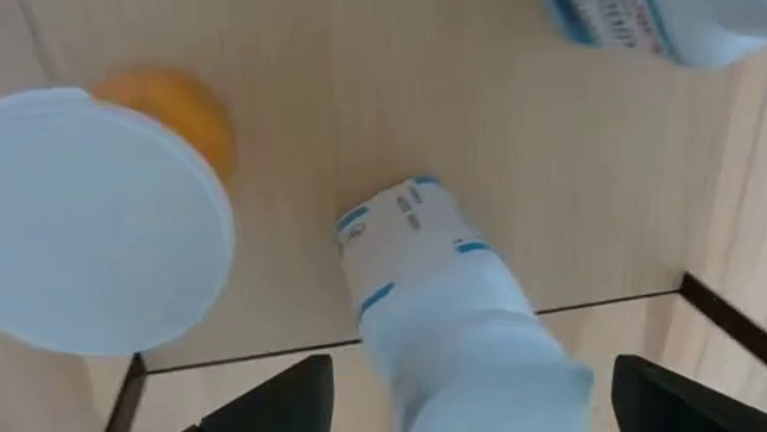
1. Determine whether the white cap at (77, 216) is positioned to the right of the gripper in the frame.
no
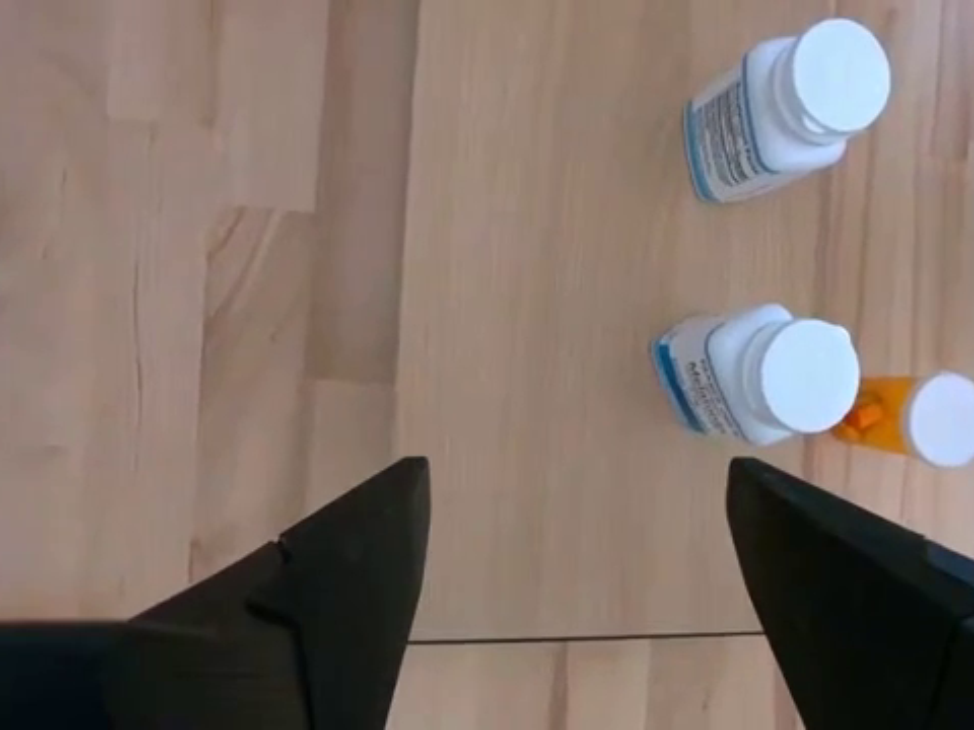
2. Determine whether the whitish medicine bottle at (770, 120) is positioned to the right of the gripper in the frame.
yes
